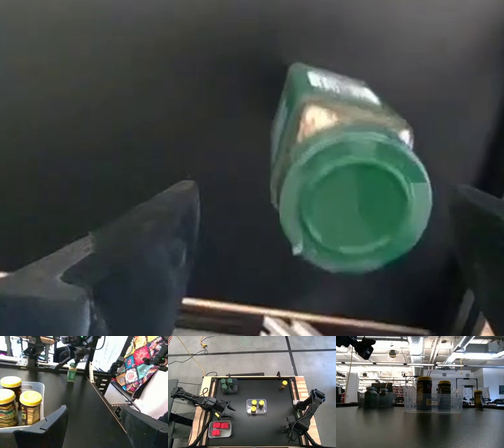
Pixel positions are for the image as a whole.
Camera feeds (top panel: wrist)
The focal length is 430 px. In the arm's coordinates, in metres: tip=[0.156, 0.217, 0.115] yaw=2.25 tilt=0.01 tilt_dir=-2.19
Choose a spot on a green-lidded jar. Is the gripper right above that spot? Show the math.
Green-lidded jar: pixel (348, 184)
Going straight down, the gripper lands at: (321, 169)
Gap right in the image ≈ 0.008 m
Gap up in the image ≈ -0.005 m
Image right, in the arm's axes = (cos(yaw), sin(yaw)) = (cos(2.25), sin(2.25)) = (-0.628, 0.778)
Image up, in the arm's axes = (-sin(yaw), cos(yaw)) = (-0.778, -0.628)
Move = gap right × image right + gap up × image up = 0.008 × (-0.628, 0.778) + (-0.005) × (-0.778, -0.628) = (-0.001, 0.009) m
New position = tip + move = (0.156, 0.217) + (-0.001, 0.009) = (0.155, 0.226) m
Distance to move = √((-0.001)² + 0.009²) = 0.009 m
Lined up (within 0.02 m)? 0.009 < 0.02, so yes
